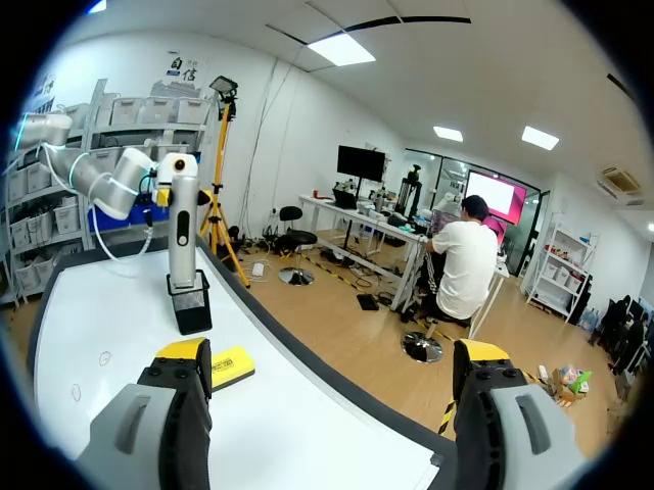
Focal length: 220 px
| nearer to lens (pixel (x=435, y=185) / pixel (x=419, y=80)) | Pixel (x=419, y=80) |
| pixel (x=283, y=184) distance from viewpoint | 9.8 feet |
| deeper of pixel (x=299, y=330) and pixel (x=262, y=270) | Pixel (x=262, y=270) |
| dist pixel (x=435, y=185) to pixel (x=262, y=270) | 16.2 feet |
